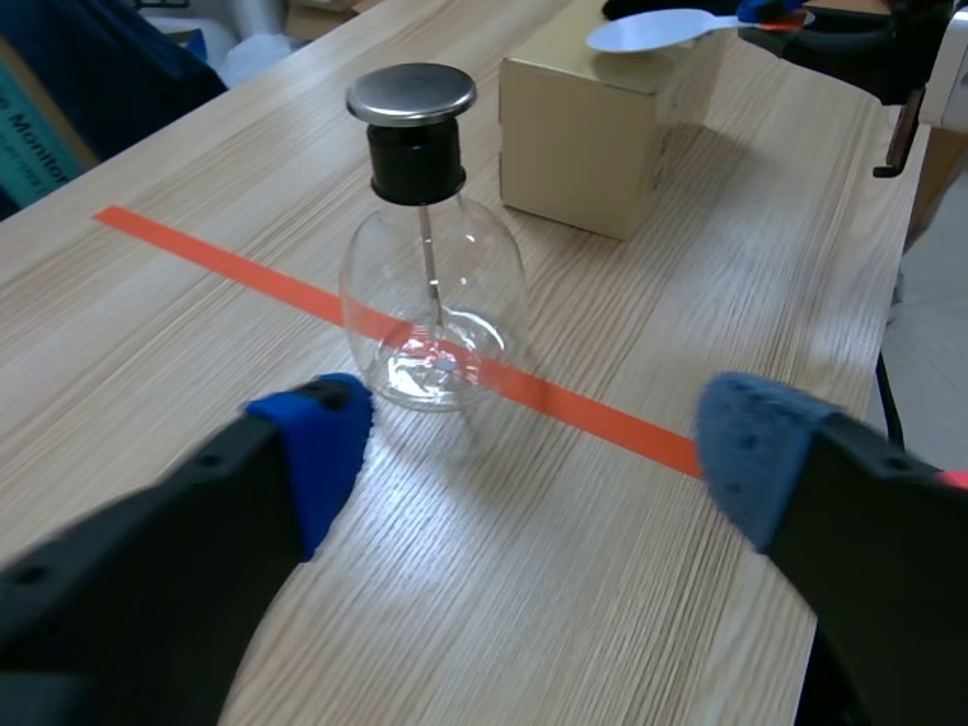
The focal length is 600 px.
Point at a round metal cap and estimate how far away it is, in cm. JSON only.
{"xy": [412, 94], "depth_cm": 21.9}
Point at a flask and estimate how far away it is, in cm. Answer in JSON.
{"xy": [431, 273], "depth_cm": 26.2}
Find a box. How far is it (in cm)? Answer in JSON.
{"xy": [596, 124], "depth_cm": 35.1}
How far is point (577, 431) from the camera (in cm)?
30.4
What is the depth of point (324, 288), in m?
0.382
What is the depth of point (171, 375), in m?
0.341
